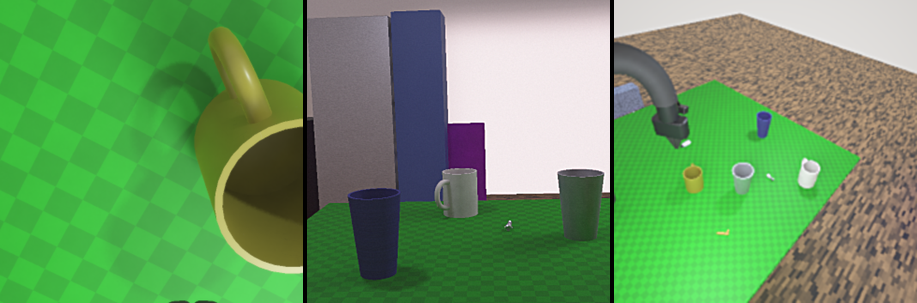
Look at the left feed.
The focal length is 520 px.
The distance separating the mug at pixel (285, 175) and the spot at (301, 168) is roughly 0.9 centimeters.
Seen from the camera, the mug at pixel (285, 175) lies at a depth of 28.6 centimeters.
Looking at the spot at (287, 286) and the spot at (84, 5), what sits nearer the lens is the spot at (84, 5).
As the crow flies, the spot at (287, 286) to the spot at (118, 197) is 11.3 centimeters.
